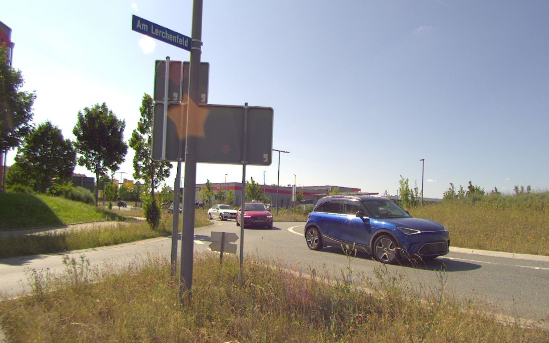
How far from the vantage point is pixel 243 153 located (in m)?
5.72

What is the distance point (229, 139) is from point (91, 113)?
2456cm

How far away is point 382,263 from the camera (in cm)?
826

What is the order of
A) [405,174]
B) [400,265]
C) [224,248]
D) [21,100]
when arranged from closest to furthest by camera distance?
1. [224,248]
2. [400,265]
3. [21,100]
4. [405,174]

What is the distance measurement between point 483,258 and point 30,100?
18.1m

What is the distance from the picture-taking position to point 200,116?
575cm

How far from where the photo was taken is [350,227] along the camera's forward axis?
32.0ft

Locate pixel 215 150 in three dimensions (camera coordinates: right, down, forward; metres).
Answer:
(-0.94, -0.32, 5.72)

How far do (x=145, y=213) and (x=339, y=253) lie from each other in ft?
34.0

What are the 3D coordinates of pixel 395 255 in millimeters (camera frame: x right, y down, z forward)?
(3162, 2124, 9607)

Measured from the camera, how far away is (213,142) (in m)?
5.72

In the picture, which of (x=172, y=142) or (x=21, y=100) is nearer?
(x=172, y=142)

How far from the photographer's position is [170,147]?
5605 mm

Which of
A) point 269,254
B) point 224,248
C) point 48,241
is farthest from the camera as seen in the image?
point 48,241

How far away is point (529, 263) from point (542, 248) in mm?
2871

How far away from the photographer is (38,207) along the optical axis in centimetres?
1838

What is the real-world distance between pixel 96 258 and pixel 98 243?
2867 mm

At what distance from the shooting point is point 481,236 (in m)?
11.7

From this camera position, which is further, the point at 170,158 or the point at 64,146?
the point at 64,146

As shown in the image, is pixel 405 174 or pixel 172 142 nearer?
pixel 172 142

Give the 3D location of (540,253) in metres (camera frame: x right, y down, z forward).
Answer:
(6.97, 2.09, 9.83)

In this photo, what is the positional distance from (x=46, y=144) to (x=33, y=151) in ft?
5.12

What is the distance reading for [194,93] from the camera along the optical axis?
4.09 metres
